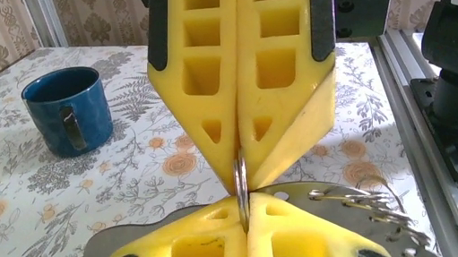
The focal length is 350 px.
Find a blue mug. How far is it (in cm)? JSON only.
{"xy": [65, 102], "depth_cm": 38.6}
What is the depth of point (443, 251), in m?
0.286
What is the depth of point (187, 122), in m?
0.092
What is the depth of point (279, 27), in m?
0.097
